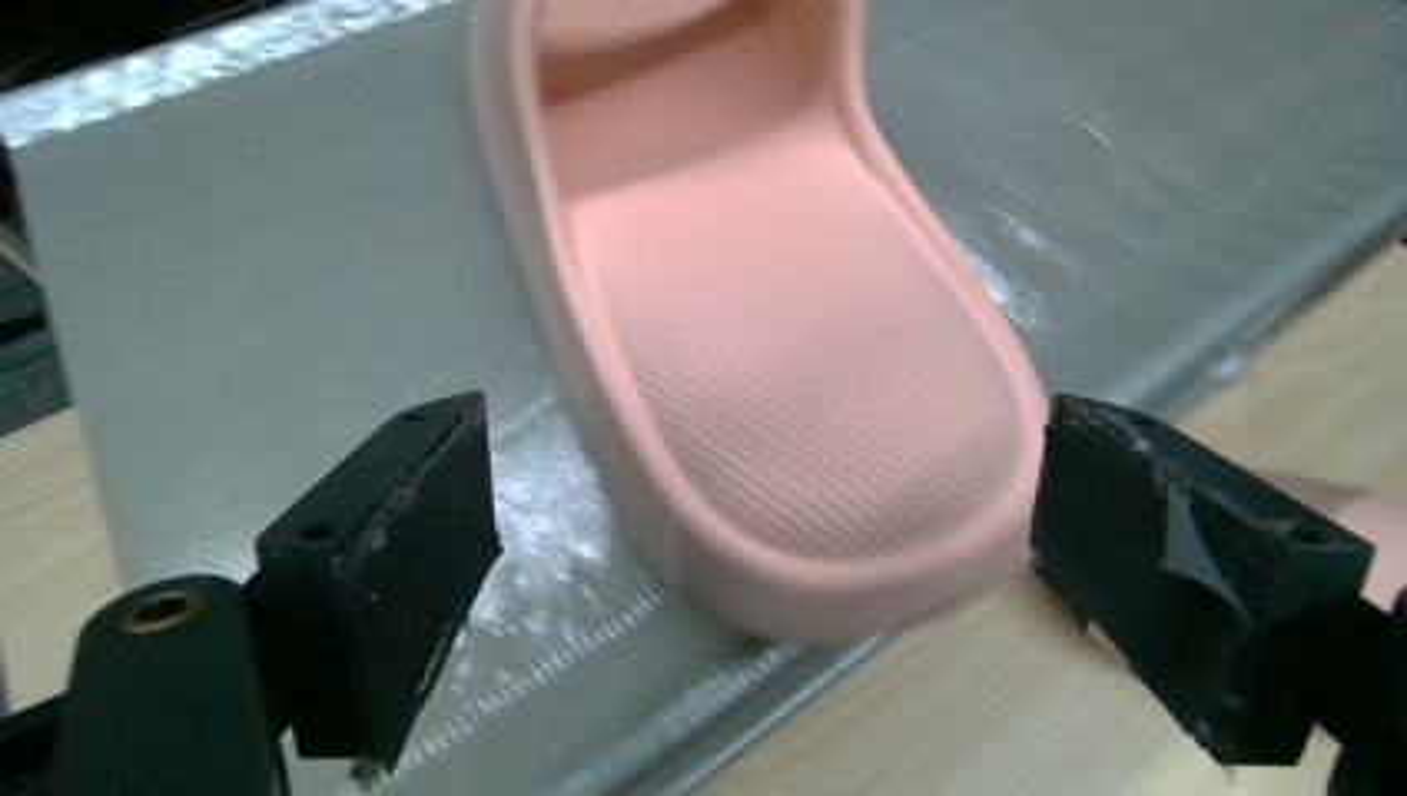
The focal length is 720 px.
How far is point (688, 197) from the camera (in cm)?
20.9
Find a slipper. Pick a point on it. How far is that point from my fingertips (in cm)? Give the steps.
Where the fingertips would meet: at (765, 446), depth ≈ 11.4 cm
Slipper: at (808, 399), depth ≈ 17.4 cm
Forward = object depth - fingertip depth = 17.4 - 11.4 = 6.0 cm
Right of the fingertips ≈ 1.6 cm
Down from the fingertips ≈ -0.7 cm
Straight-line distance = √(forward² + right² + down²) = √(6.0² + 1.6² + (-0.7)²) = 6.2 cm
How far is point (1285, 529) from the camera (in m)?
0.064
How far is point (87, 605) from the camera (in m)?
0.326
